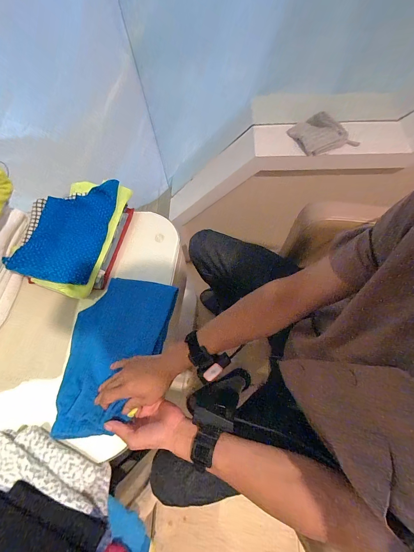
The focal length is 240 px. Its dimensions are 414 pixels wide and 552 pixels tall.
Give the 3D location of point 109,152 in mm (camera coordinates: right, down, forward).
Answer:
(-351, -444, 866)

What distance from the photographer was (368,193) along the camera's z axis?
2.545 ft

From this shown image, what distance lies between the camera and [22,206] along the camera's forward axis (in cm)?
100.5

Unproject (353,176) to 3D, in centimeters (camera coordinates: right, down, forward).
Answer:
(45.0, -30.5, 74.0)

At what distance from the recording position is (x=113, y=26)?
1.650ft

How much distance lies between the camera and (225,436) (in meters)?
0.40

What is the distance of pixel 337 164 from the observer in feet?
2.20

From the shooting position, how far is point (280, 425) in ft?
1.32

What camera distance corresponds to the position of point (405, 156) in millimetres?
644

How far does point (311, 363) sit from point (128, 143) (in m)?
0.87

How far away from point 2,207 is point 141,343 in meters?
0.41

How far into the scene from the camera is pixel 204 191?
95.4cm

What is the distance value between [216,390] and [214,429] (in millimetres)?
62

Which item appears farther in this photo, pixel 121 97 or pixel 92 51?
pixel 121 97

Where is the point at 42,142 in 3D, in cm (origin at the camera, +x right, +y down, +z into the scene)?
(-54.5, -44.3, 79.7)

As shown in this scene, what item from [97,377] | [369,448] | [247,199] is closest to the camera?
[369,448]

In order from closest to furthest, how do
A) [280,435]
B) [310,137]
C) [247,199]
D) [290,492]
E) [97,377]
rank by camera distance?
[290,492] → [280,435] → [97,377] → [310,137] → [247,199]

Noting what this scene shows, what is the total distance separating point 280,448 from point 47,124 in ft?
3.39

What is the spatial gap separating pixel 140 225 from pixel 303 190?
0.55 m

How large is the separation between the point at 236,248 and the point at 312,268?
0.34 m

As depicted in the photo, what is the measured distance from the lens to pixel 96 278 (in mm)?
576

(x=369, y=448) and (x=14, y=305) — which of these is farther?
(x=14, y=305)

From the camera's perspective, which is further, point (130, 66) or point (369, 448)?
point (130, 66)
